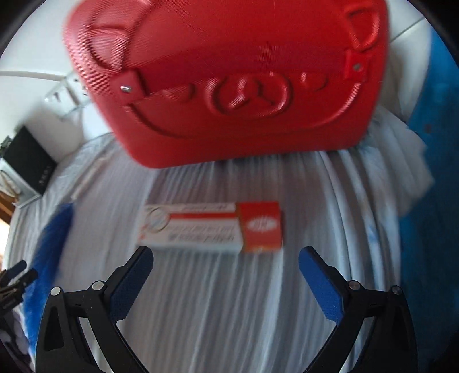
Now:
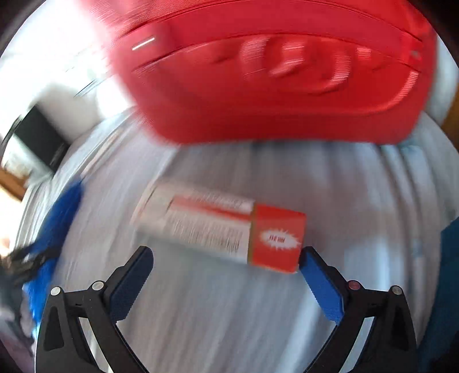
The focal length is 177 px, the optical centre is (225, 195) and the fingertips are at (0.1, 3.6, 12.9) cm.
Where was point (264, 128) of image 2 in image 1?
[229, 148]
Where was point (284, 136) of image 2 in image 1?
[246, 154]
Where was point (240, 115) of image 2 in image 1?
[207, 140]
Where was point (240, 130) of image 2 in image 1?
[209, 152]
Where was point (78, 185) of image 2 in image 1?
[69, 205]
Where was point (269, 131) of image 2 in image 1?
[233, 151]
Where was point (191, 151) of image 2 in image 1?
[170, 170]
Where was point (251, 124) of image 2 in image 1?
[217, 146]
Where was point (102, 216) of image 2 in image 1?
[95, 231]
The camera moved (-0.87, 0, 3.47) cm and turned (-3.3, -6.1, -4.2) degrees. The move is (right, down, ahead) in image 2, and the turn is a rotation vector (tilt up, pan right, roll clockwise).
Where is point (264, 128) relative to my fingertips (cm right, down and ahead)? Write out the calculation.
Match in image 1: (229, 148)
Lens distortion: too large to triangulate
Depth by eye ≈ 14.6 cm
Right of the camera ≈ 3.4 cm
Down from the camera ≈ -5.9 cm
From the fingertips = (right, down, depth) − fingertips = (3.4, -5.9, 14.6) − (0.1, 3.6, 12.9) = (3.3, -9.5, 1.7) cm
If I closed now, would that point be between the fingertips? no
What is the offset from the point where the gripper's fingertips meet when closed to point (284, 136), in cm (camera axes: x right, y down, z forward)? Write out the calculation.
Match in image 1: (246, 154)
Lens distortion: too large to triangulate
Depth by eye ≈ 15.3 cm
Right of the camera ≈ 5.5 cm
Down from the camera ≈ -5.5 cm
From the fingertips = (right, down, depth) − fingertips = (5.5, -5.5, 15.3) − (0.1, 3.6, 12.9) = (5.4, -9.1, 2.4) cm
If I closed now, would that point be between the fingertips? no
